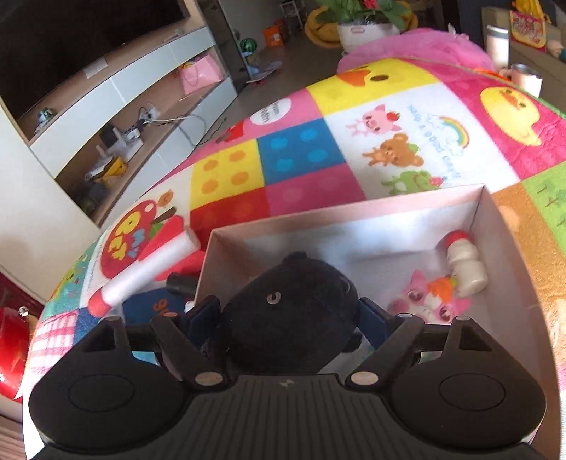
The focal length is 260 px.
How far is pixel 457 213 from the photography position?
0.157m

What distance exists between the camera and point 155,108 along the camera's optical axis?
61.54 inches

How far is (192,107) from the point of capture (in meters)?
1.557

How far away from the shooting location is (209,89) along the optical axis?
1.717 m

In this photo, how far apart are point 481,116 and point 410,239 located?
24.8 centimetres

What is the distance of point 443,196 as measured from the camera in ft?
0.480

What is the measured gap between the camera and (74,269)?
340mm

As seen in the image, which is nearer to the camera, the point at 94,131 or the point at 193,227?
the point at 193,227

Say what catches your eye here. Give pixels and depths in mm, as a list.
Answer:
- black plush toy (293, 318): 112 mm
- pink open box (353, 212): 162 mm
- small white bottle (462, 265): 154 mm
- pink toy (432, 300): 150 mm

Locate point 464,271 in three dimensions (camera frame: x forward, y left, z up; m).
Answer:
(0.152, -0.123, -0.023)

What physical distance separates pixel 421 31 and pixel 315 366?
0.741 metres

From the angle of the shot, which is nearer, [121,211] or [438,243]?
[438,243]

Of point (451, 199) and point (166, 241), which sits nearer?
point (451, 199)

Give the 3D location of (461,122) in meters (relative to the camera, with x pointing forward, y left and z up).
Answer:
(0.263, -0.227, 0.151)

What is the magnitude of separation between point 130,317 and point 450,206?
1.032ft

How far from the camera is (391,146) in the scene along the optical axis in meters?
0.286

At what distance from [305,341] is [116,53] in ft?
5.961

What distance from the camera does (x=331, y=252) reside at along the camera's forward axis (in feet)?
0.631
